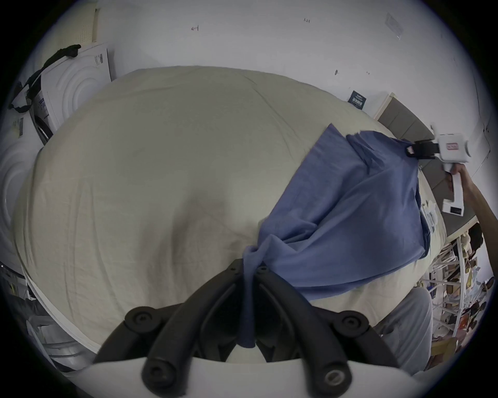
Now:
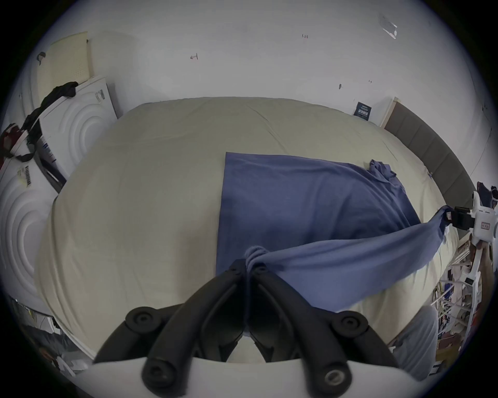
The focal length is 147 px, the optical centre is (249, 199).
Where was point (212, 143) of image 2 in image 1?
[196, 91]
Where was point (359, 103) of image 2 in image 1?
[354, 92]
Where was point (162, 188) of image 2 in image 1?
[139, 120]
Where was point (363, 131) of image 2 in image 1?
[353, 113]
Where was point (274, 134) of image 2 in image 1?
[259, 92]
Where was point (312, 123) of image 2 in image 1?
[301, 93]
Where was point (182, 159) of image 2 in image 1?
[165, 101]
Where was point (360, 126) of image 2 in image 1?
[351, 110]
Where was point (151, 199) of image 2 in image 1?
[126, 128]
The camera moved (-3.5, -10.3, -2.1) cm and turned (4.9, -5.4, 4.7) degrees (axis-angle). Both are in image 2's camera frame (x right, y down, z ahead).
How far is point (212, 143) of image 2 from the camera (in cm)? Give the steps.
Match in image 1: (196, 91)
Lens distortion: too large to triangulate
Estimated depth ≈ 37.5 cm
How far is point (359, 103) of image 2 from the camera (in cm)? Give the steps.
Match in image 1: (354, 92)
Lens distortion: too large to triangulate
Estimated depth ≈ 78.1 cm
